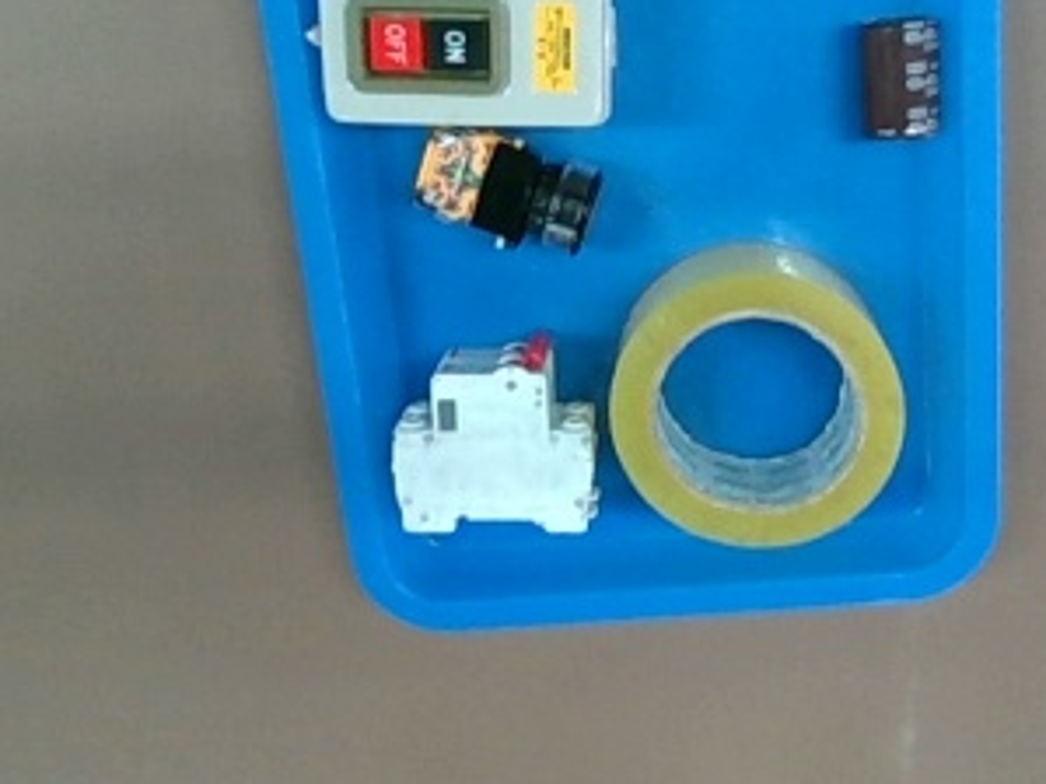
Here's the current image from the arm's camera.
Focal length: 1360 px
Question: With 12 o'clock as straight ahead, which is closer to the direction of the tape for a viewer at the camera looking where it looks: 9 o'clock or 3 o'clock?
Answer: 3 o'clock

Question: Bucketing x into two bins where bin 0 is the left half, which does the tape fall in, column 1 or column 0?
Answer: column 1

